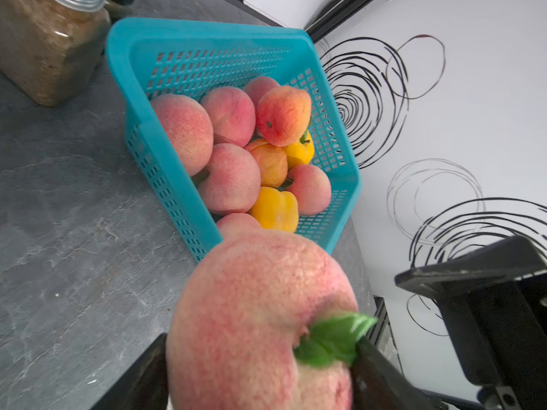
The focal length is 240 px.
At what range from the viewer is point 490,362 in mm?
152

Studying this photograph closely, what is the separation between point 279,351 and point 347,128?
69.0 cm

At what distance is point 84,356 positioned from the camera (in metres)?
0.18

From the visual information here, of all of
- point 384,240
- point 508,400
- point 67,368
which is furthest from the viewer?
point 384,240

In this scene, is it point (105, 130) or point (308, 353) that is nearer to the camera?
point (308, 353)

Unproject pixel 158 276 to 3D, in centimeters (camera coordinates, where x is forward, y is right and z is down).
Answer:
(23.5, -11.9, 6.9)

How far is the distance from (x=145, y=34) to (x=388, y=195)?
638 mm

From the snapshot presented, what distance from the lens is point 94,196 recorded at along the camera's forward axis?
0.673 ft

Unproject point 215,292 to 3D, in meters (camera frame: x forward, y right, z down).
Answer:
(0.073, -0.018, 0.026)

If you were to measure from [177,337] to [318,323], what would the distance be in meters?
0.04

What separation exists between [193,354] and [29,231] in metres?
0.19

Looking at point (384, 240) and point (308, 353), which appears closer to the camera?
point (308, 353)

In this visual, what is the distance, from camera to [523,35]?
18.71 inches

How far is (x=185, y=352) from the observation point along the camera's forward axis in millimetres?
68

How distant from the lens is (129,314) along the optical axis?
0.21 meters

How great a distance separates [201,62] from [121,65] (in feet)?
0.35

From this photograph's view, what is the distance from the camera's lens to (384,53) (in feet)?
1.97

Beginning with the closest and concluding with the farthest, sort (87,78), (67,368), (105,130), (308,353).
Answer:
(308,353)
(67,368)
(87,78)
(105,130)

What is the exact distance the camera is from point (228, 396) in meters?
0.06

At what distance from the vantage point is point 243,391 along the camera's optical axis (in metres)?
0.06

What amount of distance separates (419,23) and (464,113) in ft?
0.70

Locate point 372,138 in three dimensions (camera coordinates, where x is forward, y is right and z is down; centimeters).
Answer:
(65.0, 26.1, -16.5)

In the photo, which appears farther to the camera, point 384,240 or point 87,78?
point 384,240
